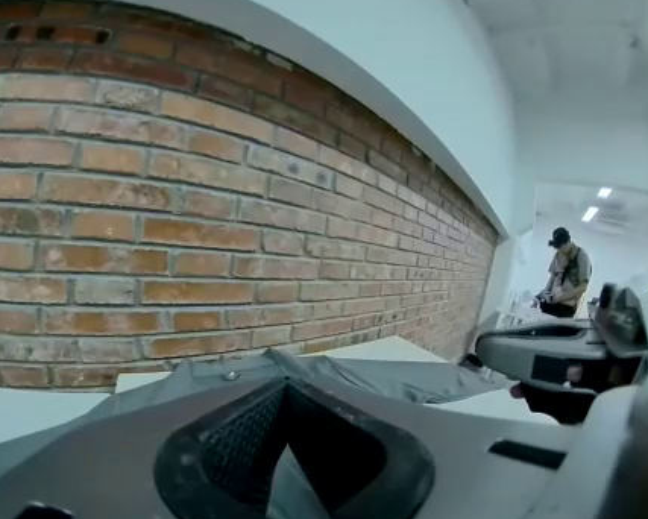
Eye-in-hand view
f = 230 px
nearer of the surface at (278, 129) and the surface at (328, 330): the surface at (278, 129)
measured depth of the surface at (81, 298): 25.6 cm
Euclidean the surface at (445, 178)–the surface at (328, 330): 92.1 cm
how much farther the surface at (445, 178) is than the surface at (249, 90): 65.6 cm
